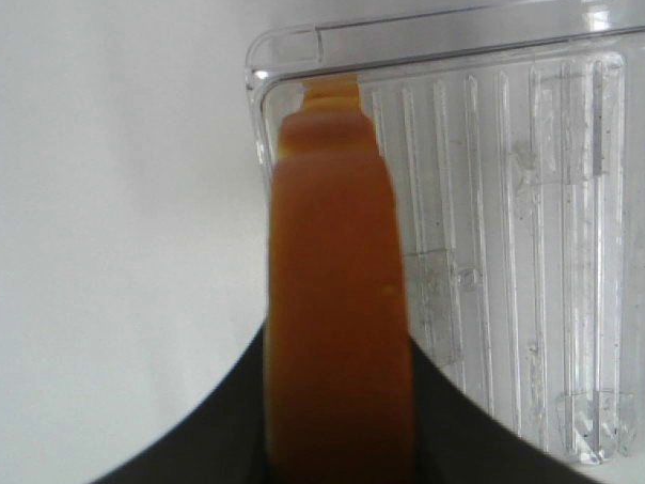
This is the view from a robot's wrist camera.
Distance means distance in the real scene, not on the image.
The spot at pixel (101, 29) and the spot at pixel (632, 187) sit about 7.9 in from each other.
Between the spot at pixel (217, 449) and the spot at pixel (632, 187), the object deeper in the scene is the spot at pixel (632, 187).
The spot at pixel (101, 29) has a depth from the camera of 7.0 in.
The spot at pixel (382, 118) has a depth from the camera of 7.5 in.
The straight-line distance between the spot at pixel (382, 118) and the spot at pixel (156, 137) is 3.2 in.
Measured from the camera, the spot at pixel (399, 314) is 2.6 in away.
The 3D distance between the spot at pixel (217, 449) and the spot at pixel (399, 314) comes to 1.2 in.
